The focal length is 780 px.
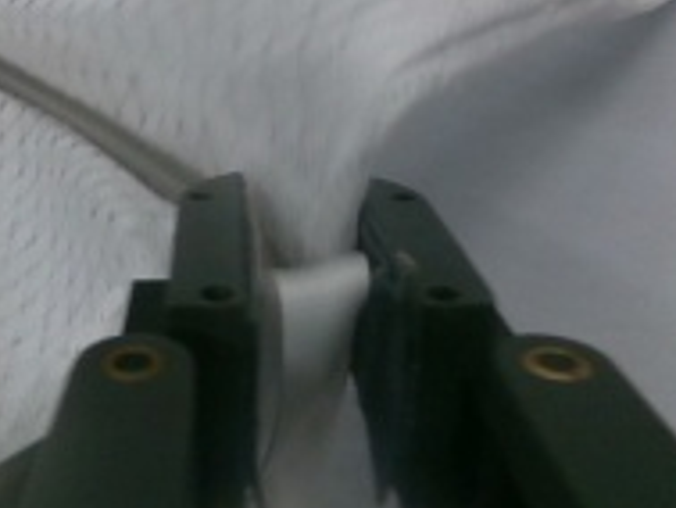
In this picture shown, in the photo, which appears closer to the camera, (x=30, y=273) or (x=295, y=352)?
(x=295, y=352)

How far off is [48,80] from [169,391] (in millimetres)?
112

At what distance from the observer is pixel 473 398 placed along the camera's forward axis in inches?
3.08

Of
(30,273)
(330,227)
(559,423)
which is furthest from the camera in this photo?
(30,273)

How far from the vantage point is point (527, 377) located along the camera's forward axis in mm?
71

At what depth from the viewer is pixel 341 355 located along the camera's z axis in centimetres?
9.7

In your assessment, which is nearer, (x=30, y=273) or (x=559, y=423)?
(x=559, y=423)

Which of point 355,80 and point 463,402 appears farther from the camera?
point 355,80

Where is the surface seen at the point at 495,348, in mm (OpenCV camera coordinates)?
(14, 9, 77)

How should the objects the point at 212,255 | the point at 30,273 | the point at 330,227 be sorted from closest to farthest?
the point at 212,255, the point at 330,227, the point at 30,273

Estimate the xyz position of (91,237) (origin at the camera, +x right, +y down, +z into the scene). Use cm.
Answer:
(-4.6, -0.3, 14.0)

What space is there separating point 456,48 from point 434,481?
72 millimetres

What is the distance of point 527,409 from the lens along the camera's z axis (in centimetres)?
6.7

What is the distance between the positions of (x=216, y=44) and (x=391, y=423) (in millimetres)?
82

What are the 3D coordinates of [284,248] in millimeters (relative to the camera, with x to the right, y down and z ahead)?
(-8, -1, 112)

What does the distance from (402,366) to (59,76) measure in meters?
0.109

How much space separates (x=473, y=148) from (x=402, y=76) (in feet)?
0.137

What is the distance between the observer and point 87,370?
0.067 m

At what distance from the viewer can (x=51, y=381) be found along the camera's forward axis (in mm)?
125

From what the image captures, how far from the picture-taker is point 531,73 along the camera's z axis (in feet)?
0.524

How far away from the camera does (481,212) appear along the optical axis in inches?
6.00

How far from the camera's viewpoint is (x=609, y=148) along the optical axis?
157mm

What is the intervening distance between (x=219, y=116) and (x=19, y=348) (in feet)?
0.175
